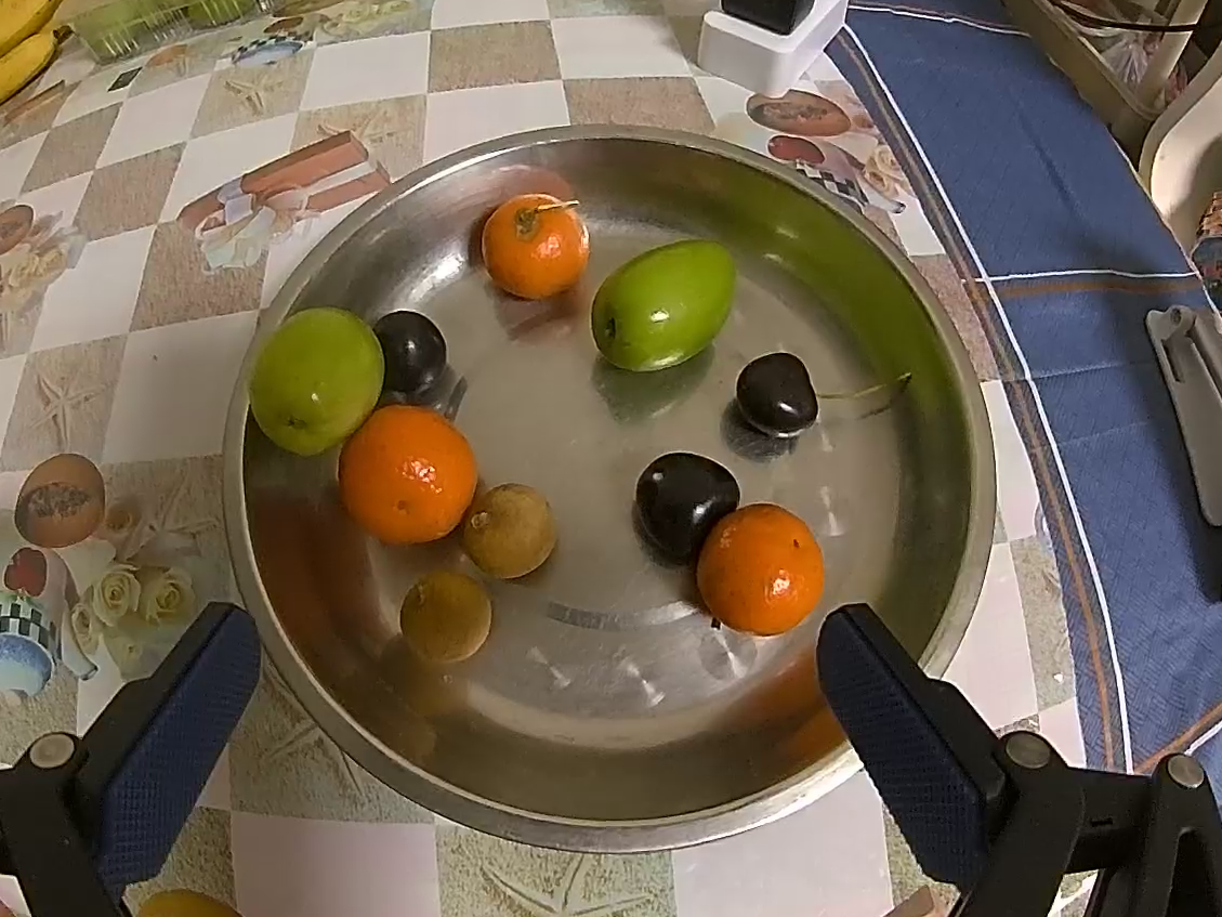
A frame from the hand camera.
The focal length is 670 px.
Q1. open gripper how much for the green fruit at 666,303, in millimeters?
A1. 50 mm

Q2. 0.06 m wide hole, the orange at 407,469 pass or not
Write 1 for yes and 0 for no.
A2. 1

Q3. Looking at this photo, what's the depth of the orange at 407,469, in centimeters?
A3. 17.9 cm

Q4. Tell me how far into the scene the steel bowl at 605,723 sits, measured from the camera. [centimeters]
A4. 17.8 cm

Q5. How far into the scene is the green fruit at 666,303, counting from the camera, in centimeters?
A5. 19.8 cm

